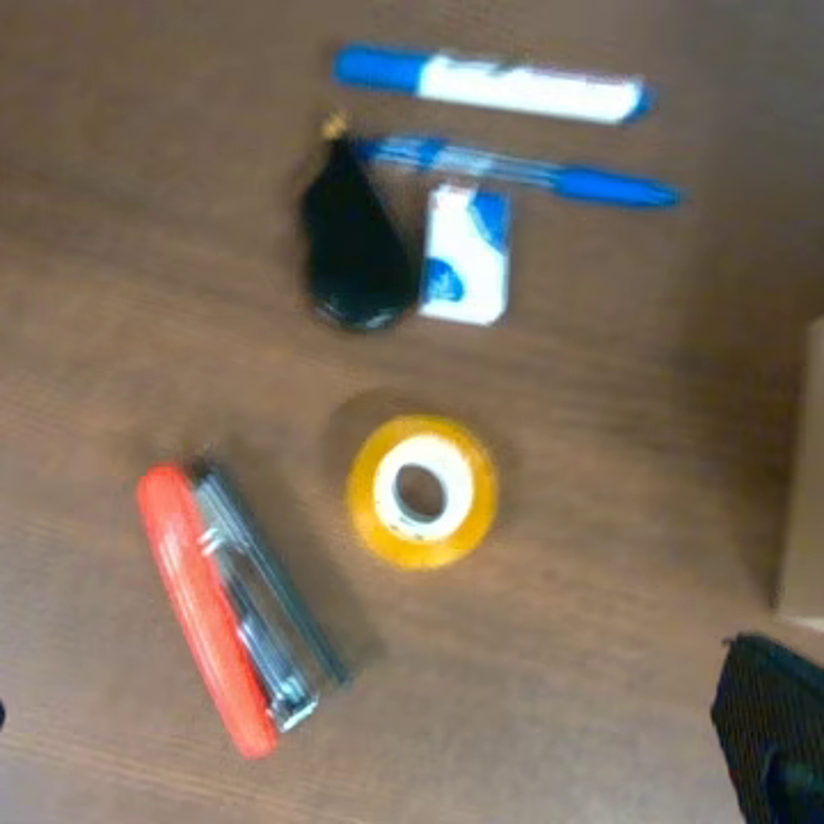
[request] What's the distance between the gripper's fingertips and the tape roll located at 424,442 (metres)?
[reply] 0.186 m
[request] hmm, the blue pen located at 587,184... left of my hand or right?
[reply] right
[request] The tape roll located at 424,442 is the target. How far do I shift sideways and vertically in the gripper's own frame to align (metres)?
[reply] 0.022 m right / 0.060 m down
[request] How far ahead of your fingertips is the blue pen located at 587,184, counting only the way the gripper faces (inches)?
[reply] 10.3 in
